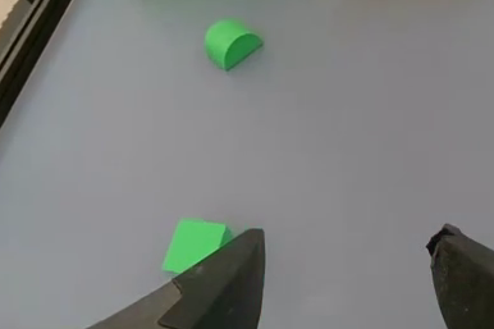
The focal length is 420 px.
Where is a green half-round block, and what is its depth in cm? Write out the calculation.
Position in the image: (231, 42)
Opposite edges: (215, 21), (244, 59)
Apparent size = sqrt((244 - 215)^2 + (59 - 21)^2) = 48 px
Real size ≈ 3.7 cm
Distance from the camera = focal length * real size / apparent size = 420 * 3.7 / 48 = 32.4 cm
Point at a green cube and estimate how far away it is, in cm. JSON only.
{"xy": [195, 247], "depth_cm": 21.9}
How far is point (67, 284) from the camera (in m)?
0.261
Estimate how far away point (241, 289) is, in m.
0.083
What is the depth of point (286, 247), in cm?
24.1
